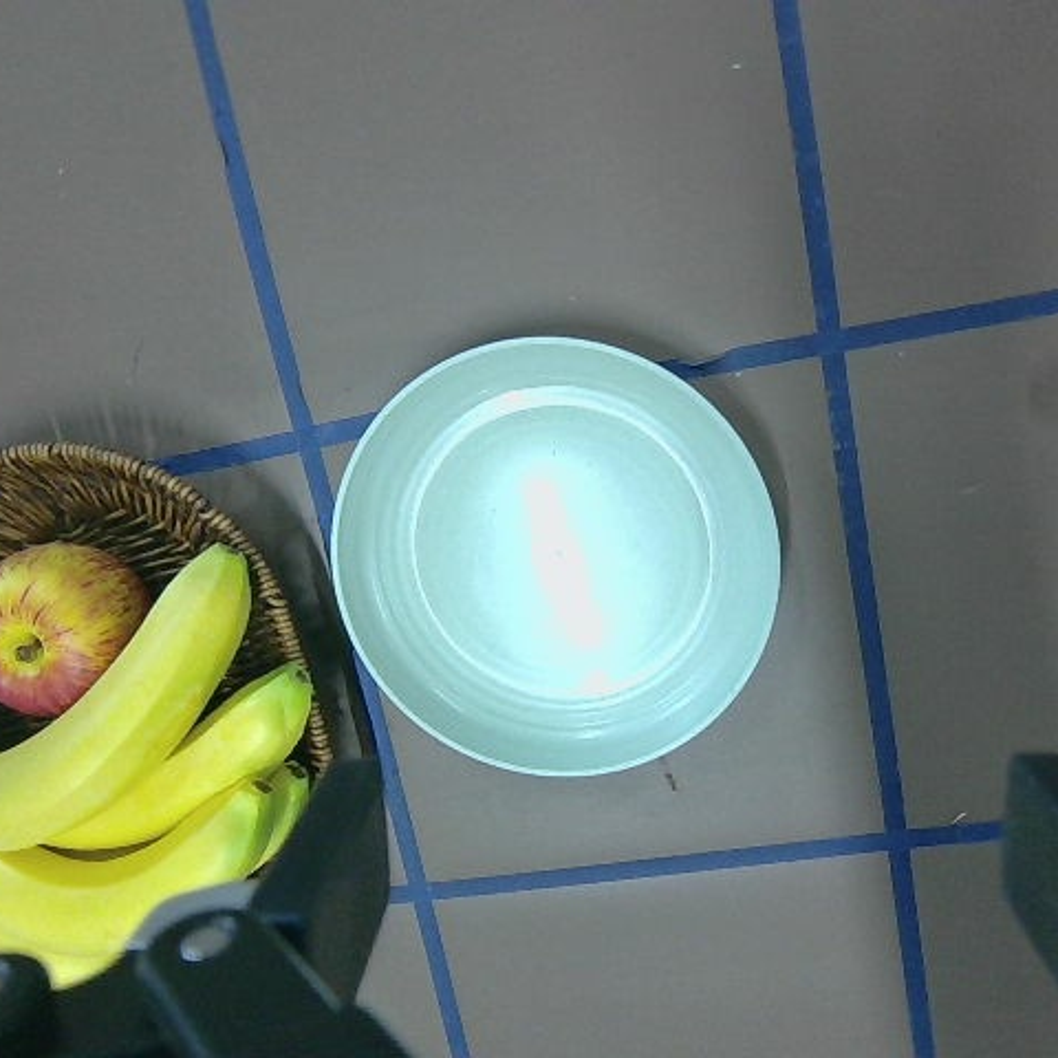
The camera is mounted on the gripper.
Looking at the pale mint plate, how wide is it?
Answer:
About 196 millimeters across.
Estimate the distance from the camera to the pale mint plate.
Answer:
Its depth is about 461 millimeters.
